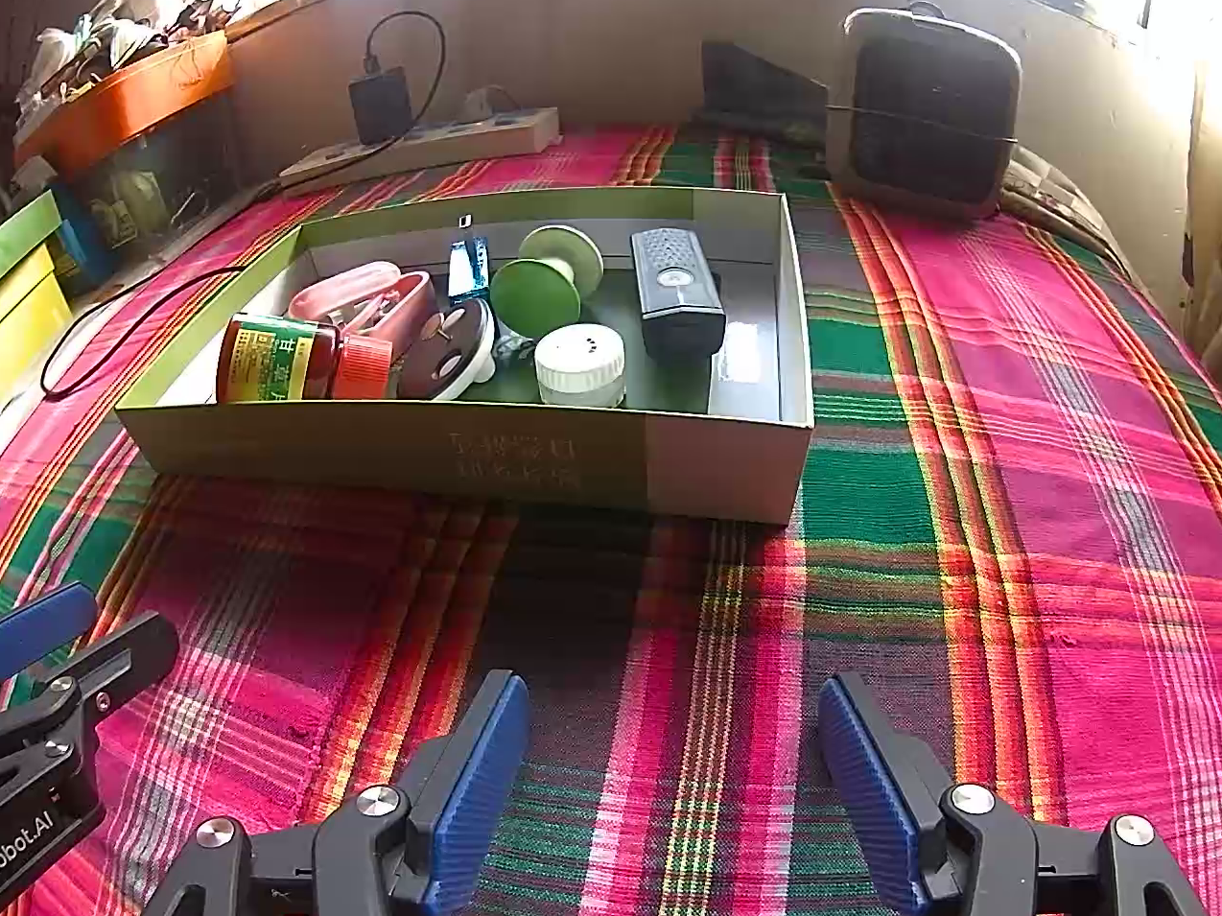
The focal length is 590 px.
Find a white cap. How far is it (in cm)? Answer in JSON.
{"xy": [578, 361], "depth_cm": 16.5}
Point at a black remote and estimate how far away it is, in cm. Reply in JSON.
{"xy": [680, 309], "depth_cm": 17.5}
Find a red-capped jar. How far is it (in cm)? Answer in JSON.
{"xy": [270, 357], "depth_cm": 13.8}
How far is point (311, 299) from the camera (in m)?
0.185
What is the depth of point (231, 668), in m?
0.125
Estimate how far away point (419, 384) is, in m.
0.168
